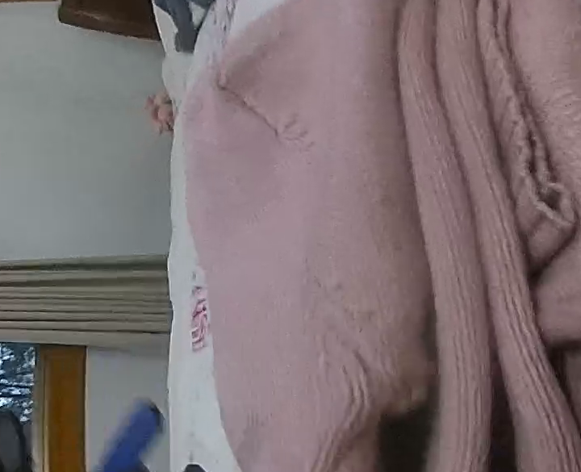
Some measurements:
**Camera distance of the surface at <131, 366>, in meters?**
Approx. 1.640 m.

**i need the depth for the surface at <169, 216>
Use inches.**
Approx. 77.1 in.

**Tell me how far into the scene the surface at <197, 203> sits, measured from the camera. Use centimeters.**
Approx. 24.2 cm.

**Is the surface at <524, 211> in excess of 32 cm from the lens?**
No.

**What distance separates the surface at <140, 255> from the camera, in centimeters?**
Approx. 180.6 cm.

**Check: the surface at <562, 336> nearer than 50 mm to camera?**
No.

